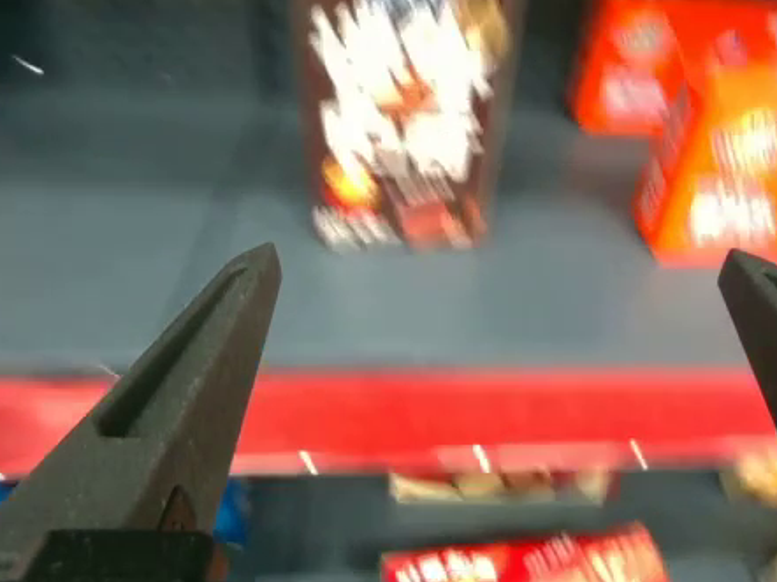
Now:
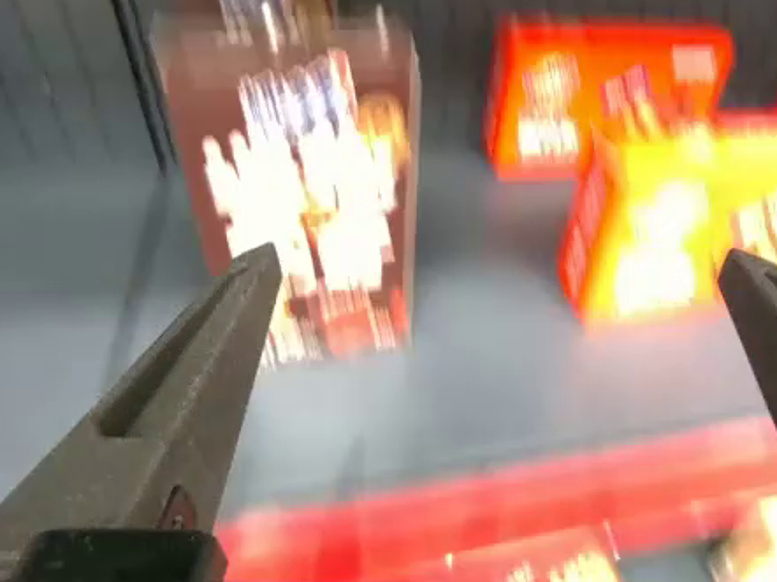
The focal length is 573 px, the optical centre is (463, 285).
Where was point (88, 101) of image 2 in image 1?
[208, 22]
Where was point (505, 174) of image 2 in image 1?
[586, 129]
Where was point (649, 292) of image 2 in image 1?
[725, 231]
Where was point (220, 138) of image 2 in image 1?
[328, 7]
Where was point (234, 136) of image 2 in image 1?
[341, 8]
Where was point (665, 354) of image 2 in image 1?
hidden
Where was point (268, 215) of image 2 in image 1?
[363, 97]
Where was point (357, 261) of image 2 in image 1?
[440, 157]
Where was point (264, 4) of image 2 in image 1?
out of view
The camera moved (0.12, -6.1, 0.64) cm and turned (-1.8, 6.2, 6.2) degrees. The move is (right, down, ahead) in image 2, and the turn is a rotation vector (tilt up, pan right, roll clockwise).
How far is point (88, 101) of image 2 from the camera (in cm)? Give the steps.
Same point in image 1: (208, 22)
Lens distortion: small
Corrected for the turn = (208, 22) rotated by (1.8, -6.2, -6.2) degrees = (94, 18)
Shift in y = 18 - 101 = -83 px
Pixels from centre = 18 - 285 = -267 px
Depth = (focal length * move down - pixels from centre * move ahead) / shift = (573 * (-6.1) - (-267) * 0.64) / (-83) = (-3495.3 - (-170.88)) / (-83) = -3324.42 / (-83) = 40.1 cm
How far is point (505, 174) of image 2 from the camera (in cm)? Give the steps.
Same point in image 1: (586, 129)
Lens distortion: small
Corrected for the turn = (586, 129) rotated by (1.8, -6.2, -6.2) degrees = (505, 103)
Shift in y = 103 - 174 = -71 px
Pixels from centre = 103 - 285 = -182 px
Depth = (focal length * move down - pixels from centre * move ahead) / shift = (573 * (-6.1) - (-182) * 0.64) / (-71) = (-3495.3 - (-116.48)) / (-71) = -3378.82 / (-71) = 47.6 cm
